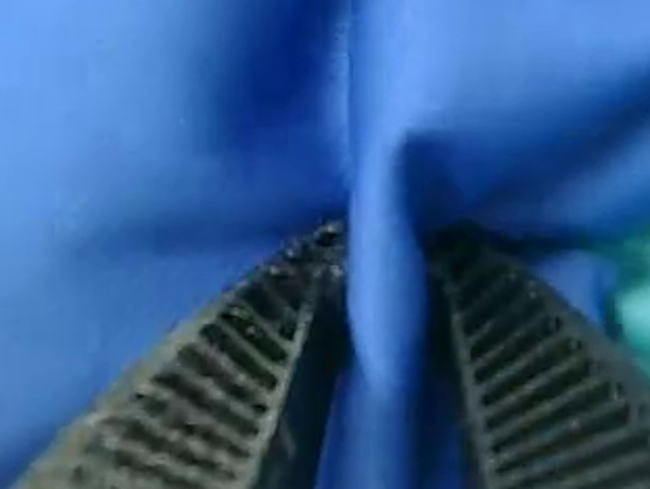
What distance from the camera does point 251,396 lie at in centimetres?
10.2

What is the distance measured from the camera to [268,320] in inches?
4.53

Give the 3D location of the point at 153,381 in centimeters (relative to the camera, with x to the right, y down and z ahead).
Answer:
(-1.8, 1.4, 10.4)

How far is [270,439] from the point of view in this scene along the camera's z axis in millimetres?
98

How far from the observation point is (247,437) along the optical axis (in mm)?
98

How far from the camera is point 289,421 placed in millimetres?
104

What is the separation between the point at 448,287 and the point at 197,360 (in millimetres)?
31

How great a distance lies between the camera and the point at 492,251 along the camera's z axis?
0.120 m

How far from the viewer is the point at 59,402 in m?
0.135

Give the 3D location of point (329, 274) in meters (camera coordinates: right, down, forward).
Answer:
(0.001, 0.004, 0.121)

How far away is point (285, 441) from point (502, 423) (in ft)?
0.077

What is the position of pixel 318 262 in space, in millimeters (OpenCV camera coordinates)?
(-1, 2, 122)

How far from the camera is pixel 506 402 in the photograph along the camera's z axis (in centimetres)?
9.7

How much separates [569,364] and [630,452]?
0.49 inches

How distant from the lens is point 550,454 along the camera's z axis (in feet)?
0.302
